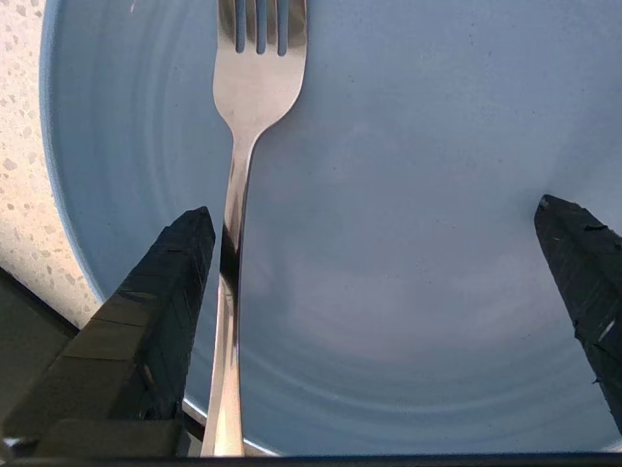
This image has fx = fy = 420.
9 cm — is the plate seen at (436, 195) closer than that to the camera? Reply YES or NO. NO
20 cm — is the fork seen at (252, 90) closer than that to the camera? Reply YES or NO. YES
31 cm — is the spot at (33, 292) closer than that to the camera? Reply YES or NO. YES
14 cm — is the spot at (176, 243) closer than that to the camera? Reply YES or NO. YES
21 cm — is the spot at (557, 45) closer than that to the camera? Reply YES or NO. YES
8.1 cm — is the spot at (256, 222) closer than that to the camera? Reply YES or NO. NO
